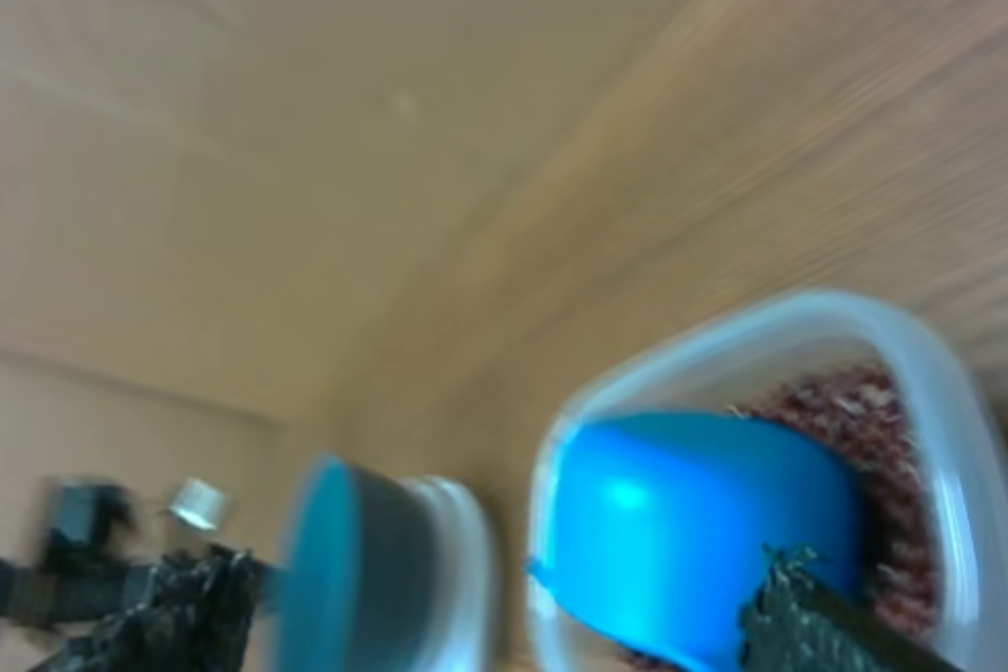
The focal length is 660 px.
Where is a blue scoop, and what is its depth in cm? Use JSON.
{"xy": [691, 487], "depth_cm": 16.9}
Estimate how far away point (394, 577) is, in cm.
37.8
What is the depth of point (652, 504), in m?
0.170
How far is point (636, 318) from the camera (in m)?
0.347
